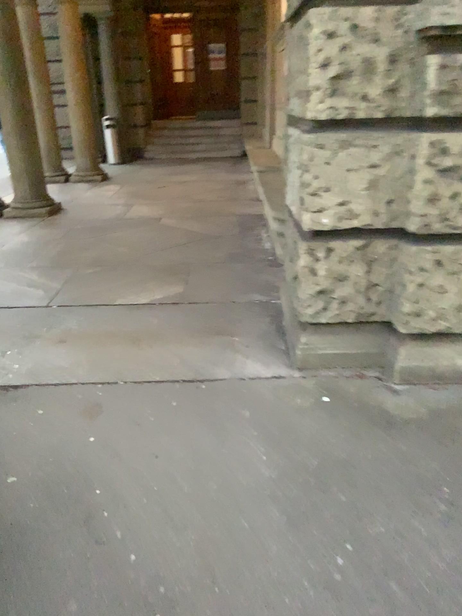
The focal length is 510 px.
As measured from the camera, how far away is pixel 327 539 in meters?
1.76

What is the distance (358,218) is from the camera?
250 cm

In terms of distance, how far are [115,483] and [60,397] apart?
2.48 ft

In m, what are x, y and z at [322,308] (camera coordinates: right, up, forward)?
(0.49, -0.04, 2.71)

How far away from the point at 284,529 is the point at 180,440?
65 cm

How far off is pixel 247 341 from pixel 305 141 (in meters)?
1.28

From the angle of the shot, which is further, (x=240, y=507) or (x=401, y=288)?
(x=401, y=288)

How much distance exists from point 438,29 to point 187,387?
2.00 metres

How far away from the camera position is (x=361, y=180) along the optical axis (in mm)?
2424

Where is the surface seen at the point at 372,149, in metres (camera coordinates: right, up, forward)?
(0.66, 0.70, 2.35)

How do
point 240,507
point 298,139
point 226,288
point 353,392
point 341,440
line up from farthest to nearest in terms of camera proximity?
point 226,288 > point 353,392 > point 298,139 > point 341,440 > point 240,507

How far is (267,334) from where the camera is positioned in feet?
10.6

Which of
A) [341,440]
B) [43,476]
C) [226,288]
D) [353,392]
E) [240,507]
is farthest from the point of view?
[226,288]

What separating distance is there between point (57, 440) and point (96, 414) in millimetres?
235

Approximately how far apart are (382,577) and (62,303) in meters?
2.88

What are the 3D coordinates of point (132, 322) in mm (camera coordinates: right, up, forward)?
(-655, -142, 3422)

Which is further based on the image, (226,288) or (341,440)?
(226,288)

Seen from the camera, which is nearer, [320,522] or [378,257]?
[320,522]

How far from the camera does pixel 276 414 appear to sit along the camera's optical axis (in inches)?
96.4

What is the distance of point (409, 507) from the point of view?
1882 millimetres

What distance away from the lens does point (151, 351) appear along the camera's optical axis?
3.05m

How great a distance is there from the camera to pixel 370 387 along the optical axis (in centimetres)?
262

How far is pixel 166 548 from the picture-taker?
1743mm
